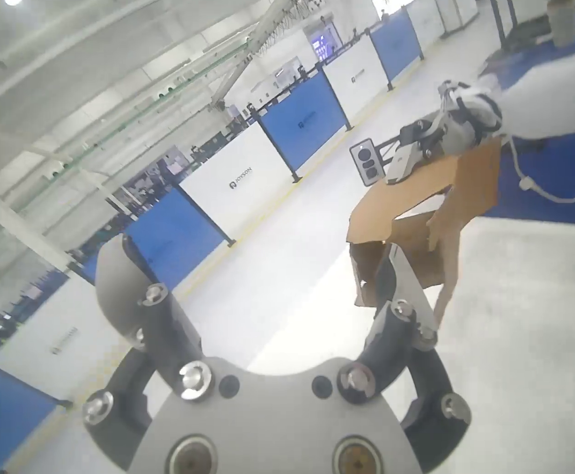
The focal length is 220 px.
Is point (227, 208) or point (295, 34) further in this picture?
point (295, 34)

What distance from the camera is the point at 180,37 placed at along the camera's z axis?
3.860m

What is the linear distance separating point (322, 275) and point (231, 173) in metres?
2.089

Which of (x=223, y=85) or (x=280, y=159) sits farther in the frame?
(x=223, y=85)

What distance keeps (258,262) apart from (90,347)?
92.16 inches

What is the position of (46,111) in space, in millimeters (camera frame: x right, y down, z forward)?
(-4021, -2095, 3143)

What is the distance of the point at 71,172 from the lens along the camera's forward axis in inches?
145.48

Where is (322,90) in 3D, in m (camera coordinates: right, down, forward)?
(0.556, -2.351, 3.452)

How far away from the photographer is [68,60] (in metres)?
2.832

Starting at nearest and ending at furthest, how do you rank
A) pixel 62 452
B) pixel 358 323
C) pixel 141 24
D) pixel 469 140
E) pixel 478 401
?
pixel 469 140 → pixel 478 401 → pixel 358 323 → pixel 62 452 → pixel 141 24

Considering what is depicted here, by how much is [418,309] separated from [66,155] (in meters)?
5.697

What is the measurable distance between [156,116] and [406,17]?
5.403m

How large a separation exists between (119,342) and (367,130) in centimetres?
462.2

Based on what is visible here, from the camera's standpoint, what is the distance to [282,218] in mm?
2967

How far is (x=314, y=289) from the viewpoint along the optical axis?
679mm

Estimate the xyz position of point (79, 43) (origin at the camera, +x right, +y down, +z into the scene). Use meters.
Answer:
(-3.002, -2.812, 2.677)

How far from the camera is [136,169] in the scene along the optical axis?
4406 mm

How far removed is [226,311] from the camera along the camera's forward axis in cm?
212.9

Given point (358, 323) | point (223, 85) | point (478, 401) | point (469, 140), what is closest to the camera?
point (469, 140)

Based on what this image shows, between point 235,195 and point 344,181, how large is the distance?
5.008 feet

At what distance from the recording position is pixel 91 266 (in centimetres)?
239.4

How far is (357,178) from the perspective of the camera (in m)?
2.561

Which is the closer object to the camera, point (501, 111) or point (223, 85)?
point (501, 111)
